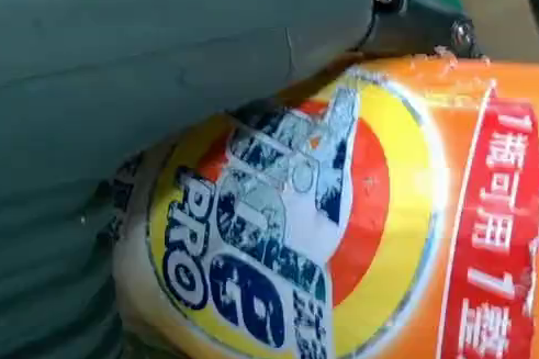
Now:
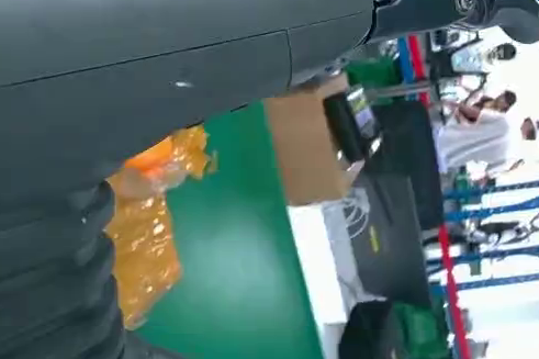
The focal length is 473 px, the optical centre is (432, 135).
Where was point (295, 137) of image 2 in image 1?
[492, 17]
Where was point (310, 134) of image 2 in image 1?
[507, 10]
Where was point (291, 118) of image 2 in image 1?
out of view
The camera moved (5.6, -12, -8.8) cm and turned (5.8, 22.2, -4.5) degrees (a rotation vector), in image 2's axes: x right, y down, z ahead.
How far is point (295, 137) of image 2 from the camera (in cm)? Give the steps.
Match in image 1: (492, 17)
Lens distortion: small
Corrected for the turn = (492, 17) rotated by (-5.8, -22.2, 4.5) degrees = (314, 63)
Shift in y = 63 − 137 = -74 px
Pixels from centre = 63 − 135 = -72 px
Depth = (focal length × move down − pixels from centre × move ahead) / shift = (473 × (-12) − (-72) × (-8.8)) / (-74) = (-5676 − 633.6) / (-74) = -6309.6 / (-74) = 85.3 cm
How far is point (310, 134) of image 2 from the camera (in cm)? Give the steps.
Match in image 1: (507, 10)
Lens distortion: small
Corrected for the turn = (507, 10) rotated by (-5.8, -22.2, 4.5) degrees = (329, 58)
Shift in y = 58 − 134 = -76 px
Pixels from centre = 58 − 135 = -77 px
Depth = (focal length × move down − pixels from centre × move ahead) / shift = (473 × (-12) − (-77) × (-8.8)) / (-76) = (-5676 − 677.6) / (-76) = -6353.6 / (-76) = 83.6 cm
